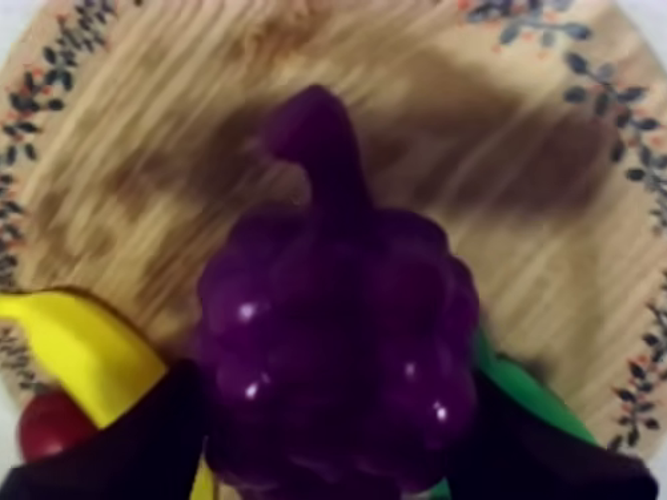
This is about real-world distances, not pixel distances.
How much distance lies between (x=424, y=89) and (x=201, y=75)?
7.6 cm

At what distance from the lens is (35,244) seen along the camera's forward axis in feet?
0.645

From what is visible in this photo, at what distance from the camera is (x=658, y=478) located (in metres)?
0.203

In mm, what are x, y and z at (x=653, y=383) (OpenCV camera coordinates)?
(131, 54, 176)

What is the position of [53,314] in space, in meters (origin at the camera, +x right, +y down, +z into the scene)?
(-0.112, 0.026, 0.185)

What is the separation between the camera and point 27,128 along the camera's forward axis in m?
0.177

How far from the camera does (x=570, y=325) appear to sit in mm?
180

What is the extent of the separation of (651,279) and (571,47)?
0.089 meters

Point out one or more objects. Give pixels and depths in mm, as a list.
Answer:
- wooden board (553, 200): 166 mm
- banana (81, 354): 181 mm

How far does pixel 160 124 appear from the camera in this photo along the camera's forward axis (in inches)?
6.96

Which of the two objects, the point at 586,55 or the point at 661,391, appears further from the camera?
the point at 661,391

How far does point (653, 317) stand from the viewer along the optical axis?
0.169 meters

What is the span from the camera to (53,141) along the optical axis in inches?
7.08

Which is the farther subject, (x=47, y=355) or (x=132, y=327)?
(x=132, y=327)

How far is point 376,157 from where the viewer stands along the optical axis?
0.174 m

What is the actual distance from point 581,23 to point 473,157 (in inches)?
2.35

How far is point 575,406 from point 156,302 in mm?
179

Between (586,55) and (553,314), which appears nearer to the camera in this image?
(586,55)
